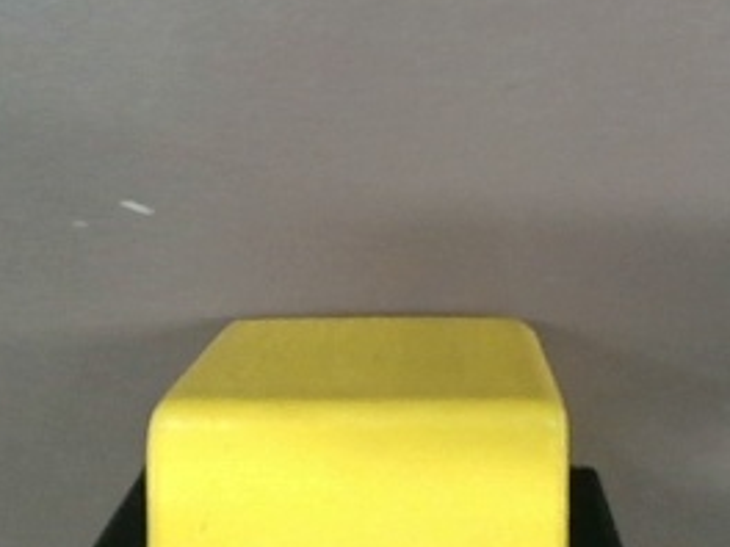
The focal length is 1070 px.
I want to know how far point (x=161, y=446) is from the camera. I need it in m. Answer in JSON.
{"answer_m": 0.129}
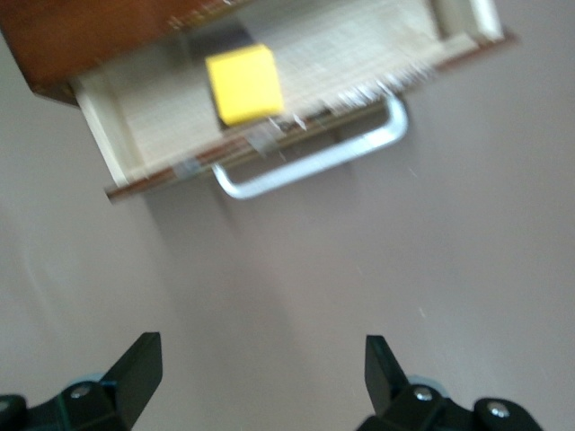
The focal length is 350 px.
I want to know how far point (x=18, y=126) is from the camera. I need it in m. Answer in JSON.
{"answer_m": 0.450}
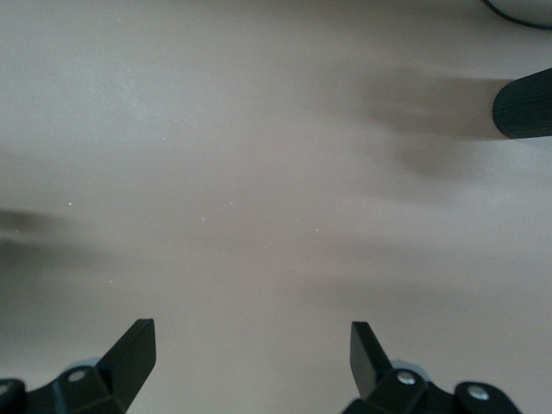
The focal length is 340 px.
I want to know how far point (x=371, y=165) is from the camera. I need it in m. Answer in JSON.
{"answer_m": 0.554}
